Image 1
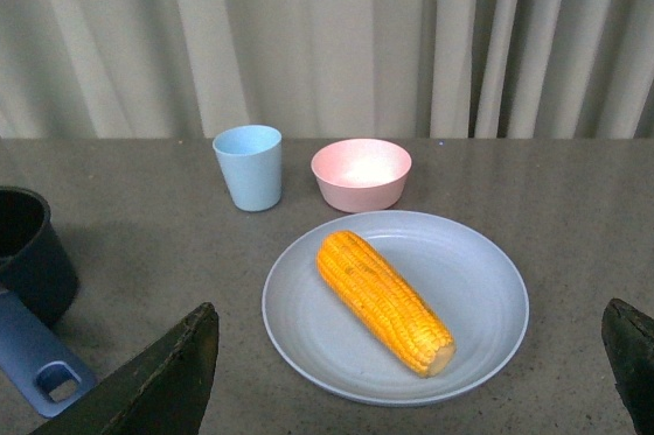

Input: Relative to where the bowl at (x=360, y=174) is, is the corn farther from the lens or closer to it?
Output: closer
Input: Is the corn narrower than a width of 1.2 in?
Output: no
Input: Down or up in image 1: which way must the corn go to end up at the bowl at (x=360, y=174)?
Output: up
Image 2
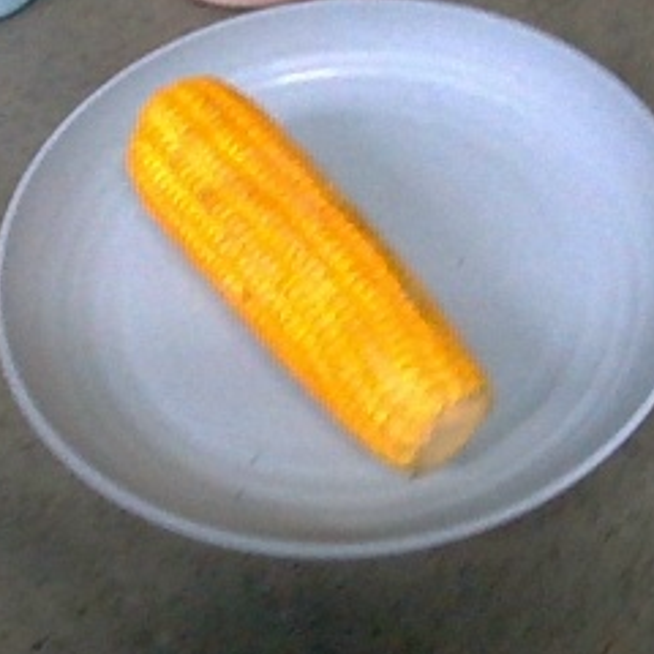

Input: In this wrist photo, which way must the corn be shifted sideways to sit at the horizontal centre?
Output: right
